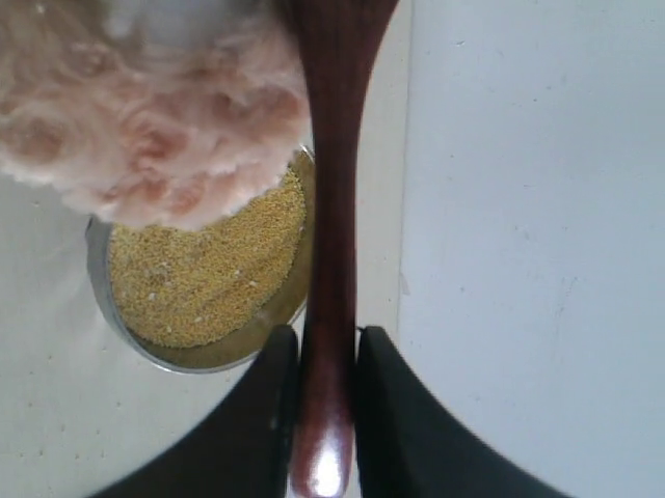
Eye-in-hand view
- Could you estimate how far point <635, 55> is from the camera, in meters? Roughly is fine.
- Approximately 0.33 m.
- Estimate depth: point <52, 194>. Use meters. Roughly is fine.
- 0.26 m or so.
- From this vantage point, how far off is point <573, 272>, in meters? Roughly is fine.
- About 0.38 m.
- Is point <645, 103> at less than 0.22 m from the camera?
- no
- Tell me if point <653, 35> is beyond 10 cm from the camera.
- yes
